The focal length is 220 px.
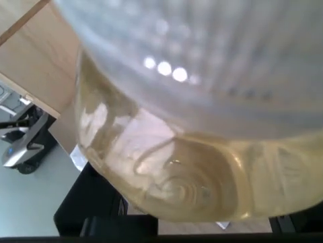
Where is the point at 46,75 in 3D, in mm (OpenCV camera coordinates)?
(-362, -146, 705)

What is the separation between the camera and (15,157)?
1.703m

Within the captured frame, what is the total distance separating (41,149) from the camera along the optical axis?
1.800 m

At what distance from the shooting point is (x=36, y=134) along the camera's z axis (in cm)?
176.6

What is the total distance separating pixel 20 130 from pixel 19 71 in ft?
4.620

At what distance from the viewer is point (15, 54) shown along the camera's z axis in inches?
25.07

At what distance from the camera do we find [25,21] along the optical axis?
2.010ft

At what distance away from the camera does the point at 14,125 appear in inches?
72.35

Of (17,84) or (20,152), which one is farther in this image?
(20,152)

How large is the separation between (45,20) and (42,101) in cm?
24.9

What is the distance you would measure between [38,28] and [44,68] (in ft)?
0.379

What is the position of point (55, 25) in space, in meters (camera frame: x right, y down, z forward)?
(-0.313, -0.284, 0.657)

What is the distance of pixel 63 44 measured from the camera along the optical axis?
0.692 meters

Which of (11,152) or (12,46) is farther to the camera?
(11,152)

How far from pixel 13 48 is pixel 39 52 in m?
0.064

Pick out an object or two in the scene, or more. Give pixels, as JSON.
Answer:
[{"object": "bottle", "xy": [225, 122]}]

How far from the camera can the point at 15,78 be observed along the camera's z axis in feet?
2.184
